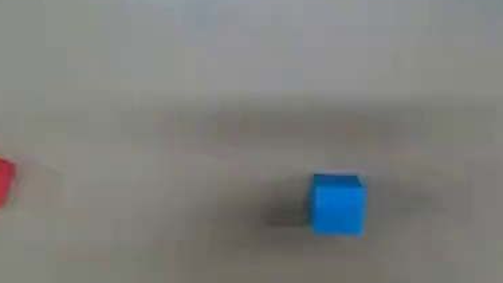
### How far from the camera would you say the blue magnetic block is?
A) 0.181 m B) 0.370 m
B

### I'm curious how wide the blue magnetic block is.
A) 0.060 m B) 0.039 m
B

